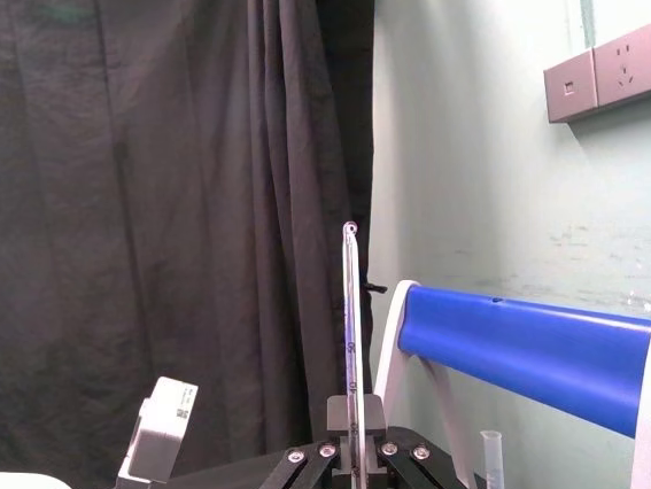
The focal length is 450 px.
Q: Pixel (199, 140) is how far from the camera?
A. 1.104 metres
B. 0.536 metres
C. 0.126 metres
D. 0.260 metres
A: A
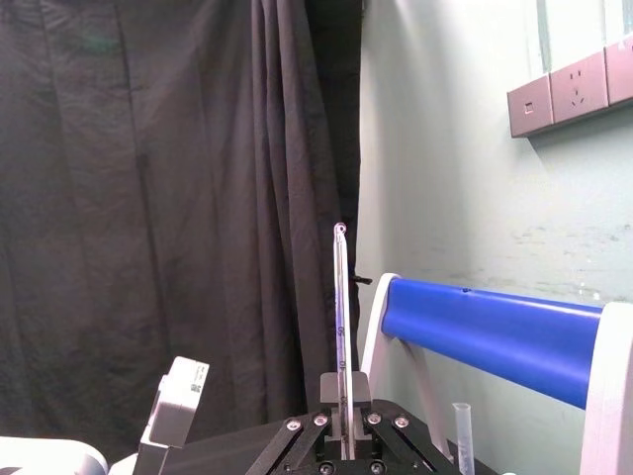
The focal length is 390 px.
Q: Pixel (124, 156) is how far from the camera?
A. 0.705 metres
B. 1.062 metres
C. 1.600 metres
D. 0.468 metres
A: B
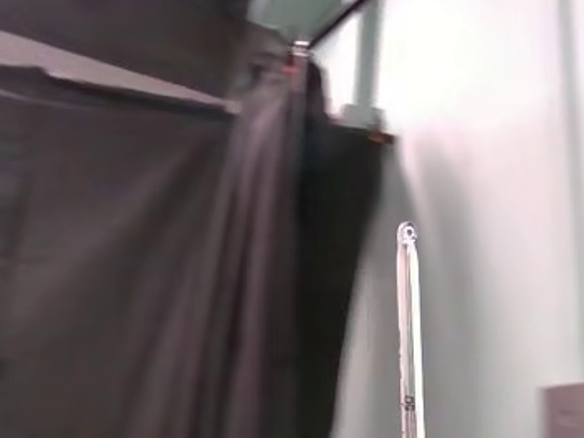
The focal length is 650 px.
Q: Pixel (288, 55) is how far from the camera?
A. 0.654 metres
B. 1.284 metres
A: B
